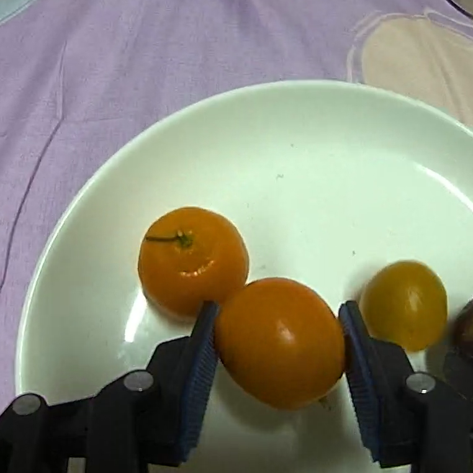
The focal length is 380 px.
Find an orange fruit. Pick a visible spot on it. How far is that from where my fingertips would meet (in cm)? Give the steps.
Where the fingertips would meet: pixel (276, 312), depth ≈ 13.1 cm
Orange fruit: pixel (279, 338), depth ≈ 9.8 cm
Forward = object depth - fingertip depth = 9.8 - 13.1 = -3.3 cm
Right of the fingertips ≈ 0.1 cm
Down from the fingertips ≈ -0.1 cm
Total distance = √(forward² + right² + down²) = √((-3.3)² + 0.1² + (-0.1)²) = 3.3 cm
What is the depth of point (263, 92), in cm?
16.6
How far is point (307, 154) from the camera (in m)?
0.179
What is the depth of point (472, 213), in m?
0.181
